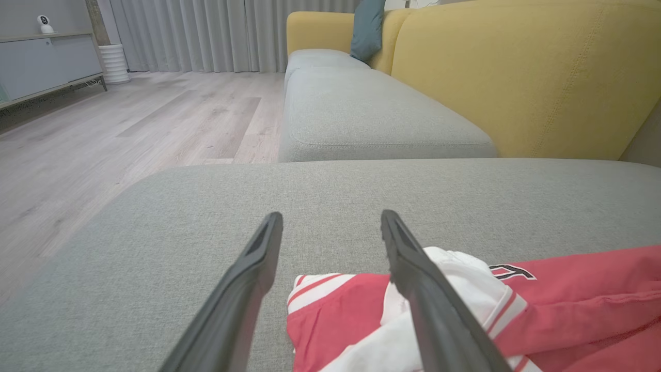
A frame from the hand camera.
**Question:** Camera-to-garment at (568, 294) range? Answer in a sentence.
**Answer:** The depth is 18.2 cm.

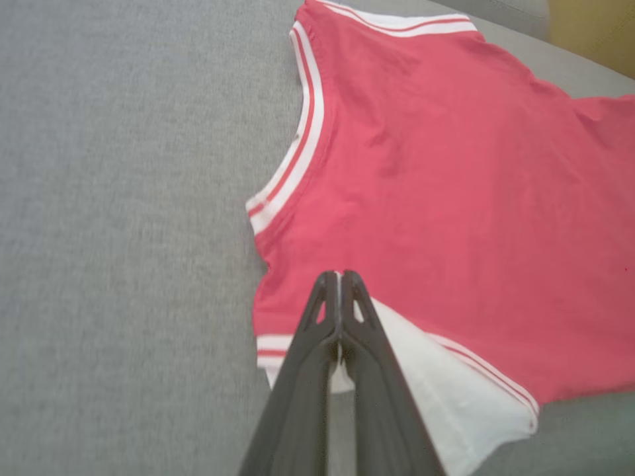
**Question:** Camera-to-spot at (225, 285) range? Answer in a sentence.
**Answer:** The depth is 17.5 cm.

